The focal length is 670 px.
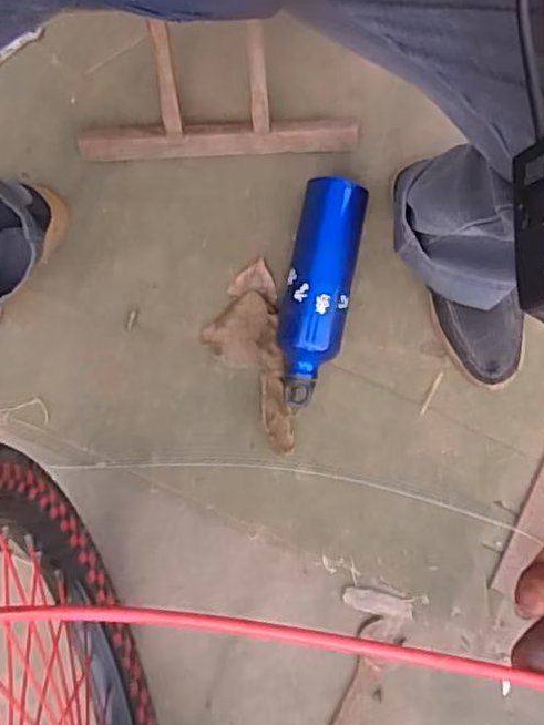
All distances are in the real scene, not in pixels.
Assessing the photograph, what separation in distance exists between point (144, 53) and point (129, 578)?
586mm

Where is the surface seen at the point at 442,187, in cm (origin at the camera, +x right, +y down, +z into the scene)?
(14.7, -15.2, 55.4)

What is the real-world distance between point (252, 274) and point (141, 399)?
185mm

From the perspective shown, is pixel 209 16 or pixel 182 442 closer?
pixel 209 16

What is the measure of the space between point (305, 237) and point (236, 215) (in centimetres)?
10.1

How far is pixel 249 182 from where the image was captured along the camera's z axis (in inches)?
30.34

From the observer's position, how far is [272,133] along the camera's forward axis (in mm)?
747

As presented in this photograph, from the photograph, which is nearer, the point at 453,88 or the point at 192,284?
the point at 453,88

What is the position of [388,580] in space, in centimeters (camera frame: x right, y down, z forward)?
(12.6, 22.5, 73.8)

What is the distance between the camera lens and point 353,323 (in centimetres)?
76.5

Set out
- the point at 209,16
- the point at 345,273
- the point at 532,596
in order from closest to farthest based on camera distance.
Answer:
1. the point at 532,596
2. the point at 209,16
3. the point at 345,273

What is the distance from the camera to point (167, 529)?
0.755m

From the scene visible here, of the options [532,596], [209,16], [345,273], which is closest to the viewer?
[532,596]

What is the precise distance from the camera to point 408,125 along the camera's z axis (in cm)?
76.6

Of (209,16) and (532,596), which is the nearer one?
(532,596)

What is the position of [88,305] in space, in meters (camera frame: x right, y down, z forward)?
(-0.204, -0.070, 0.767)

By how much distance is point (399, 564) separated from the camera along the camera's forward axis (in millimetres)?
740

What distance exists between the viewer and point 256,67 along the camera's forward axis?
0.687 metres

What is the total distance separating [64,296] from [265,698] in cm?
47.7

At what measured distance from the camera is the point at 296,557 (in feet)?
2.449

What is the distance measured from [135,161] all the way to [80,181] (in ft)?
0.223

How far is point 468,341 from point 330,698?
396 millimetres

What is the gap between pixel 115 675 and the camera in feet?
2.295
